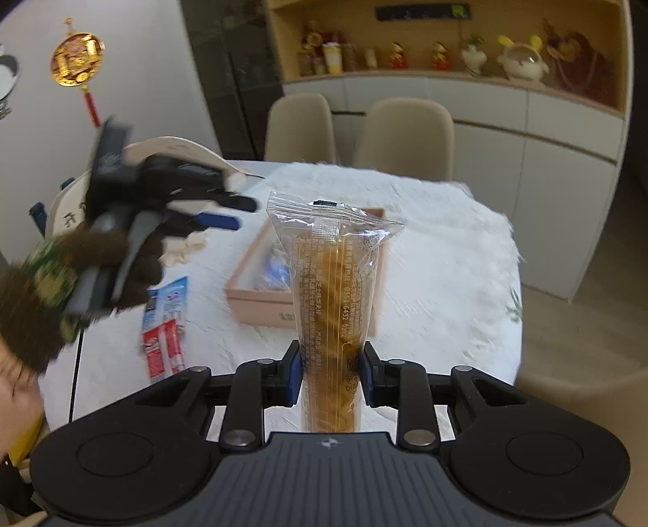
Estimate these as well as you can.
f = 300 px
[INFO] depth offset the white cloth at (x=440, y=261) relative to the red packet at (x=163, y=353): 7.1 centimeters
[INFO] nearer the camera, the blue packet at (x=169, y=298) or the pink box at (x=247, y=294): The pink box
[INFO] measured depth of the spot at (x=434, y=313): 38.8 centimeters
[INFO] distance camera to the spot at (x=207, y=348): 40.9 centimeters
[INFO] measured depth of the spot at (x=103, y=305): 18.2 centimeters
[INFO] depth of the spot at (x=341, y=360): 10.8 centimeters
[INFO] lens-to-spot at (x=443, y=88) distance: 105.6 centimeters
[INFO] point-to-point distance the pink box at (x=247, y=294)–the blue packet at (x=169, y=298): 20.0 centimeters
